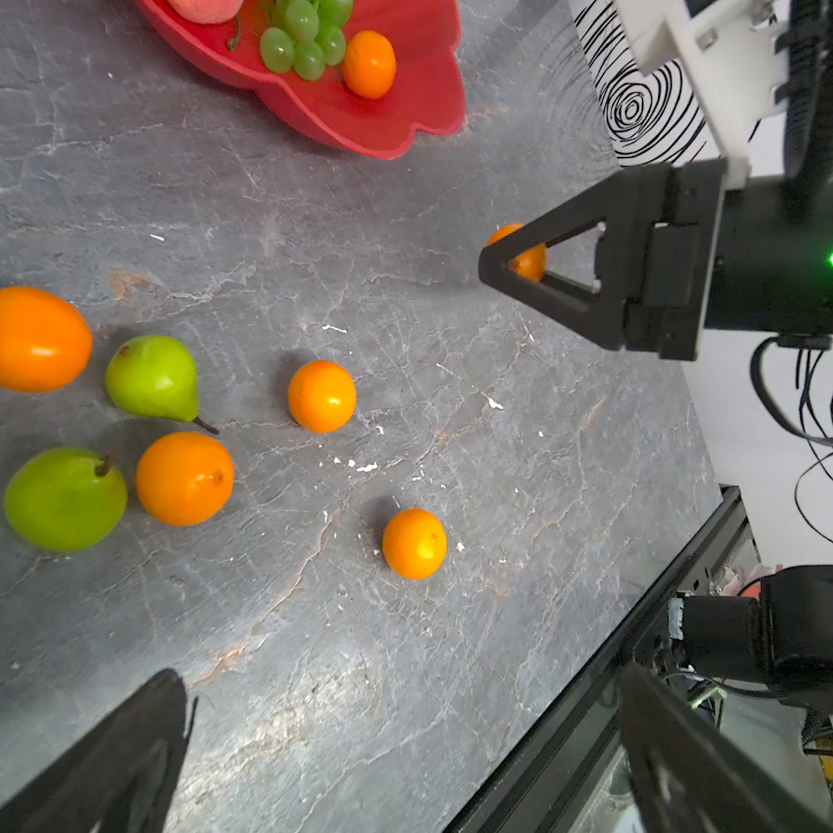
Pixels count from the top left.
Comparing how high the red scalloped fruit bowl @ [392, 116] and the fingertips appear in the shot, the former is higher.
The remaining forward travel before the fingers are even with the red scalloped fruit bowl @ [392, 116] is 272 millimetres.
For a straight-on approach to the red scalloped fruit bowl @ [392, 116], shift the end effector 7 millimetres left and 115 millimetres up.
